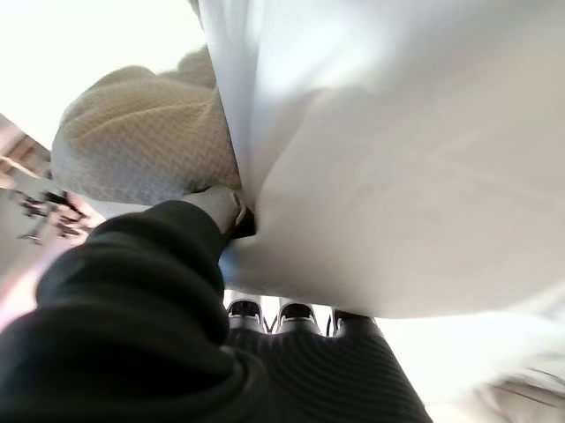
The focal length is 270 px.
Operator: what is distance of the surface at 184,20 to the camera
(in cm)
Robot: 18.9
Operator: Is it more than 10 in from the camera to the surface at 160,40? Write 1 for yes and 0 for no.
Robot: 0
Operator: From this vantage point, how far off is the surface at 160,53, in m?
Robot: 0.215
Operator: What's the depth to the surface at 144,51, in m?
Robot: 0.222
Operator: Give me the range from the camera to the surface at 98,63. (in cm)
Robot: 26.4
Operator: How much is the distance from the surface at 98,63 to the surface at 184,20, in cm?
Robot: 12.7
